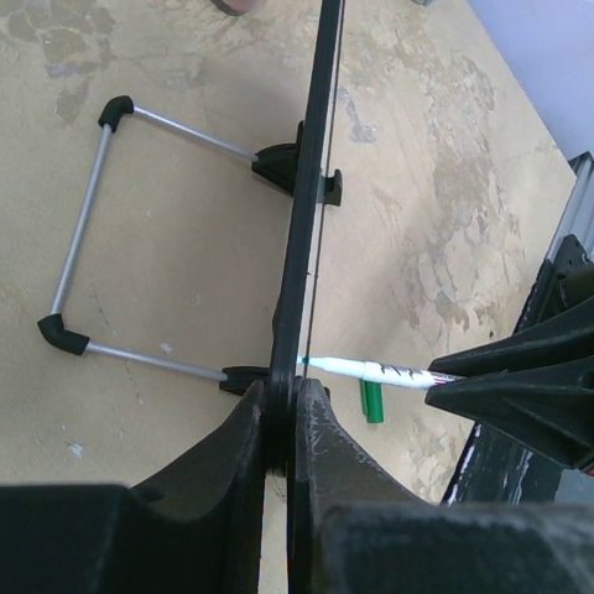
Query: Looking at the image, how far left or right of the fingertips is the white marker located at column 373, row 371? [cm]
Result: Close to 3.7 centimeters to the right.
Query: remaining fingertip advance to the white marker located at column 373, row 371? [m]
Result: 0.079 meters ahead.
